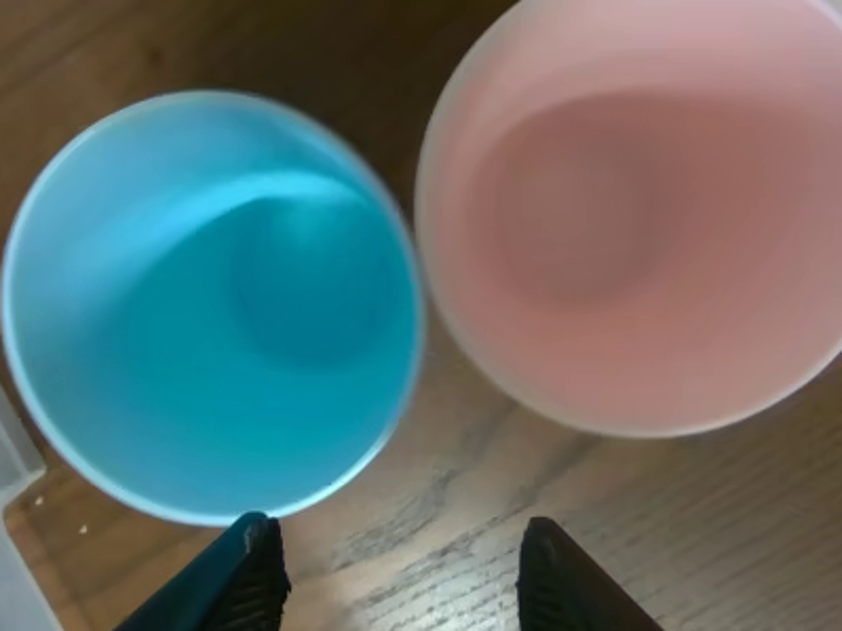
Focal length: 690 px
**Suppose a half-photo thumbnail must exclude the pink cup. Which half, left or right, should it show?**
left

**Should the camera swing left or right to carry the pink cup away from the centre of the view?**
left

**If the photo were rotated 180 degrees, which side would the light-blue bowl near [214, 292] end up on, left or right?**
right

